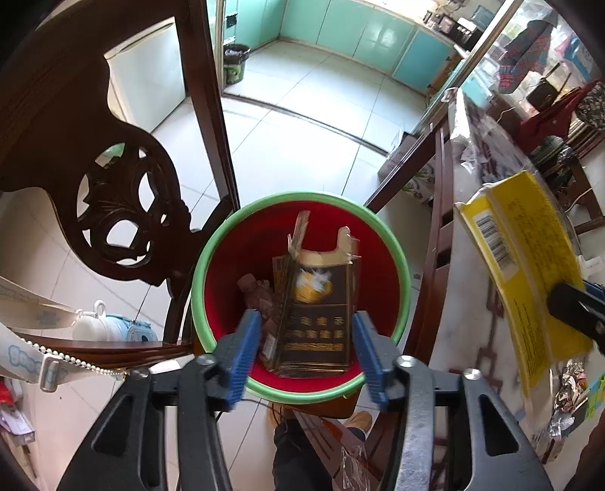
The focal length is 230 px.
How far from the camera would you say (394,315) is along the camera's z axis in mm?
258

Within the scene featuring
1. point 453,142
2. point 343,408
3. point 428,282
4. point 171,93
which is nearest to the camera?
point 428,282

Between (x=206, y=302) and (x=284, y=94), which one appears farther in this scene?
(x=284, y=94)

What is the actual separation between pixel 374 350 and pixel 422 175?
4.083 ft

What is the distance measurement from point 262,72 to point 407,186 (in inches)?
56.10

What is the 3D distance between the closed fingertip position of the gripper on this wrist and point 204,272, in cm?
14.2

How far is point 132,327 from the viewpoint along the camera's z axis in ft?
0.95

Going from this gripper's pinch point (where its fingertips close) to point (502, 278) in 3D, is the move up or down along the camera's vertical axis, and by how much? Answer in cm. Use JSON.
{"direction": "up", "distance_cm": 2.3}

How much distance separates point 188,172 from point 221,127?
0.87 metres

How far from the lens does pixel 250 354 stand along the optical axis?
94 mm

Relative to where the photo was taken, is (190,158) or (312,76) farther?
(312,76)

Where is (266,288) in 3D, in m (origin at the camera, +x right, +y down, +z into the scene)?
(-0.064, 0.058, 0.402)

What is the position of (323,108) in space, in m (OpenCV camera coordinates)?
(0.137, -0.988, 1.349)

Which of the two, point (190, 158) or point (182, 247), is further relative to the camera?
point (190, 158)

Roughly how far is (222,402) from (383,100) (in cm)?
213.6

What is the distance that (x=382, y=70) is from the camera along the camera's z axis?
174.8 centimetres

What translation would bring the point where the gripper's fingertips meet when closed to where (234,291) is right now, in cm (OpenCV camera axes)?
(-10.9, 2.4, 22.8)

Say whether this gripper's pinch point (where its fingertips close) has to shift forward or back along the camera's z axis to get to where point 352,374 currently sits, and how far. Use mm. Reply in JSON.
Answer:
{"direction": "forward", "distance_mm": 106}

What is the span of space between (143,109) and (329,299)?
1431mm

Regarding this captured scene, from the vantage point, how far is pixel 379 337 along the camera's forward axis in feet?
0.31

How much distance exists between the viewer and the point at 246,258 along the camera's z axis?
13.92 inches

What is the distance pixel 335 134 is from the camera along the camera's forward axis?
1.28m

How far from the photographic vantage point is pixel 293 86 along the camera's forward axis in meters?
1.40

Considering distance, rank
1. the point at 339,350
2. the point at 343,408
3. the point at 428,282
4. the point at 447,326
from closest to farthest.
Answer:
1. the point at 339,350
2. the point at 447,326
3. the point at 428,282
4. the point at 343,408

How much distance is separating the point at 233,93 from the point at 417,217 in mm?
1437

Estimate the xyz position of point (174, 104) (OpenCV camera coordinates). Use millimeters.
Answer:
(-823, -972, 1097)

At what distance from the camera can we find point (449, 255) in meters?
0.26
